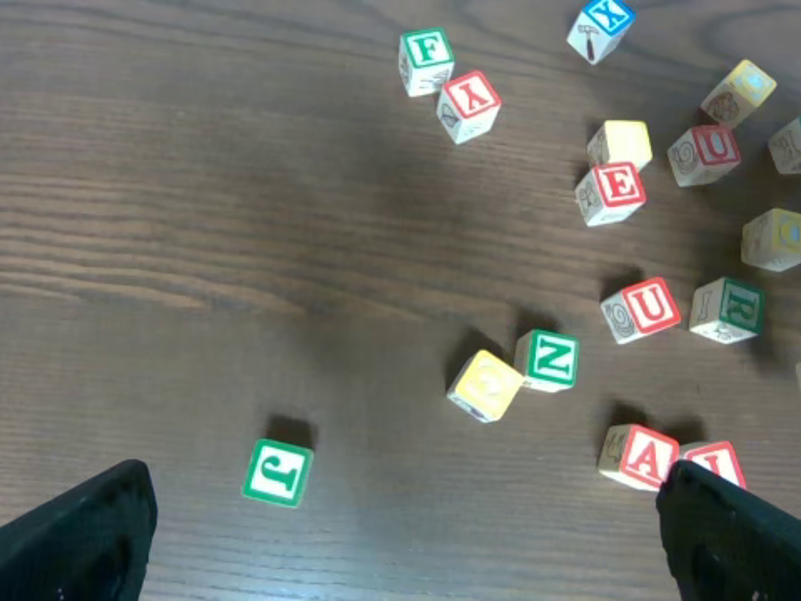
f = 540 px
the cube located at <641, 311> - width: 40 millimeters
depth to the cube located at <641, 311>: 328 millimeters
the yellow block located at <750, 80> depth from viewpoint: 382 millimeters
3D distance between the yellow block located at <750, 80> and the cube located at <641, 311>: 200 millimeters
